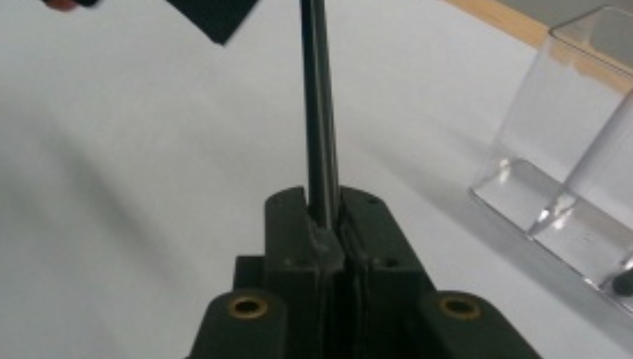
<question>Could you estimate how far the surface at x=241, y=248 is from the camera?</question>
<answer>From the lens, the surface at x=241, y=248 is about 9.7 inches away.</answer>
<question>Give the depth of the surface at x=117, y=136 relative to the camera.</question>
<answer>The camera is separated from the surface at x=117, y=136 by 11.5 inches.</answer>
<question>Find the distance between the surface at x=355, y=158 and the camera.</question>
<answer>The camera is separated from the surface at x=355, y=158 by 12.1 inches.</answer>
<question>Need to know how much deeper the surface at x=508, y=232 is than the surface at x=28, y=339.</question>
<answer>The surface at x=508, y=232 sits deeper in the scene than the surface at x=28, y=339, by 3.4 inches.</answer>
<question>Tell me if the surface at x=529, y=78 is beyond 20 inches from the camera.</question>
<answer>No.</answer>
<question>From where this photo was taken, how far away is the surface at x=247, y=222?</question>
<answer>The camera depth at the surface at x=247, y=222 is 10.2 inches.</answer>
<question>Roughly how far is the surface at x=241, y=248 from the surface at x=529, y=78 in the actual scene?</question>
<answer>The estimated distance from the surface at x=529, y=78 to the surface at x=241, y=248 is 6.3 inches.</answer>
<question>Let me check the distance from the surface at x=355, y=158 to the surface at x=28, y=339.</question>
<answer>The vector from the surface at x=355, y=158 to the surface at x=28, y=339 has a length of 7.9 inches.</answer>
